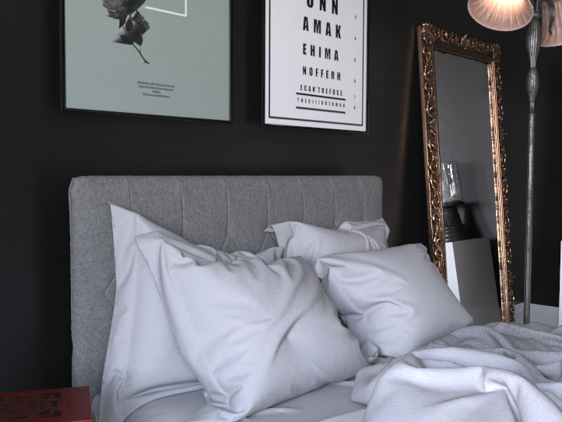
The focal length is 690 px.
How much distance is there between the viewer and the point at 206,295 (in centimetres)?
221

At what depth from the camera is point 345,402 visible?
7.19 ft

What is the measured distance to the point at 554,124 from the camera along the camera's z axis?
5.05 metres

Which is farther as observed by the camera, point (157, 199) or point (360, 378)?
point (157, 199)

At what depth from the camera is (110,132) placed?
257cm

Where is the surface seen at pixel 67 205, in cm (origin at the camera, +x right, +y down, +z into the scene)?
(-76, -2, 246)

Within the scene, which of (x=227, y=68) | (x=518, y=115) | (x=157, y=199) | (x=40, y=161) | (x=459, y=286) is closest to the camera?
(x=40, y=161)

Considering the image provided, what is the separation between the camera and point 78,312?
2.35 metres

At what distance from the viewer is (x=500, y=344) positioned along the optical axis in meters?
2.37

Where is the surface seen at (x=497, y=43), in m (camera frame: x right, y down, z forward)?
(1.51, -1.17, 4.79)

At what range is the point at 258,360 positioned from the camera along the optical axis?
210 cm

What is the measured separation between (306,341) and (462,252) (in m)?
2.29

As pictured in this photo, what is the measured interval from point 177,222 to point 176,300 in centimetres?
45

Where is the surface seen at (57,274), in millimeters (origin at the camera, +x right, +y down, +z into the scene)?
(-787, 223, 2441)

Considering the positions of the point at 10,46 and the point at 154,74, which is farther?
the point at 154,74

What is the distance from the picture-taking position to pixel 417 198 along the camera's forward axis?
4126 mm

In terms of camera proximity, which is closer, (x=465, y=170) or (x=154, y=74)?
(x=154, y=74)

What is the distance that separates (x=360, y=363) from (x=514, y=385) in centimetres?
77

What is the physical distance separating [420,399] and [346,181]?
5.75ft

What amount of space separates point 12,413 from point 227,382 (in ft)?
2.06

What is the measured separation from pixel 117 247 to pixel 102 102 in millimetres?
533

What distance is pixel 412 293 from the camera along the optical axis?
8.98 ft

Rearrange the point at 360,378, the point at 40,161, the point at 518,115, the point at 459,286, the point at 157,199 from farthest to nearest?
the point at 518,115
the point at 459,286
the point at 157,199
the point at 40,161
the point at 360,378
